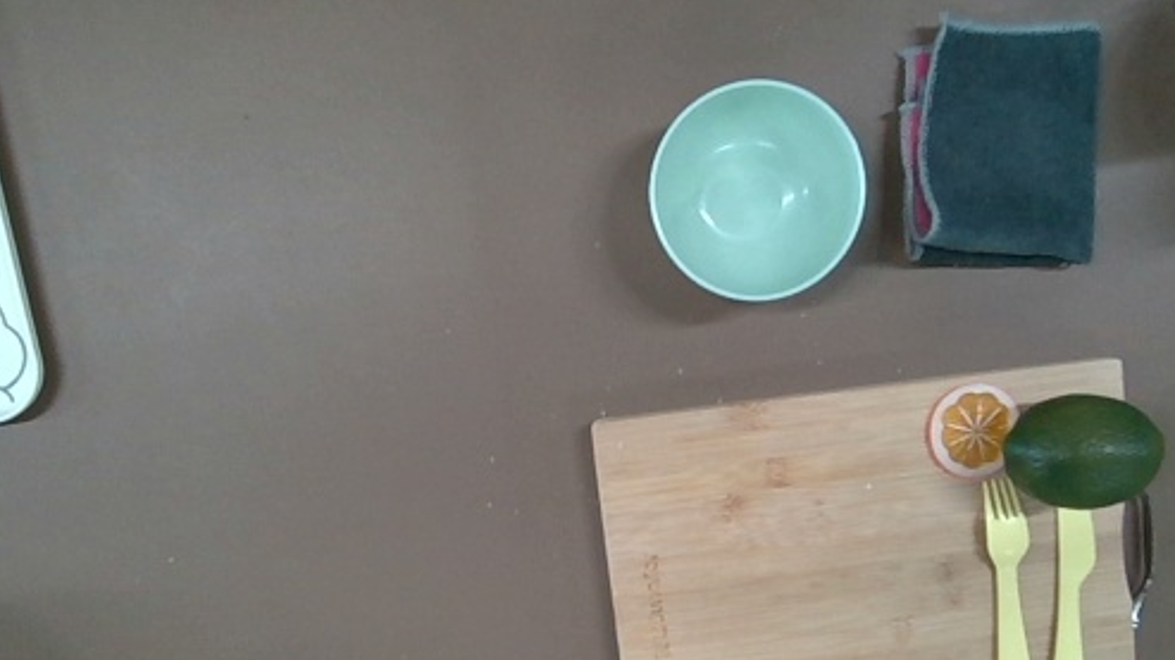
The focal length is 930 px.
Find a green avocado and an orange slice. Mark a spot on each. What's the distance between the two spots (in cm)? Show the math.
Green avocado: at (1080, 451), depth ≈ 51.2 cm
Orange slice: at (975, 415), depth ≈ 56.0 cm
Offset in the image plane ≈ 4.4 cm
Depth offset = 56.0 − 51.2 = 4.8 cm
Straight-line distance = √(offset in the image plane² + depth offset²) = √(4.4² + 4.8²) = 6.5 cm
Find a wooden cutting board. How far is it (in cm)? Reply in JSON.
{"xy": [799, 570], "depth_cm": 57.7}
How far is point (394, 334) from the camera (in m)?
0.570
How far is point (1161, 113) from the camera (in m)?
0.556
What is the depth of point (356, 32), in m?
0.546
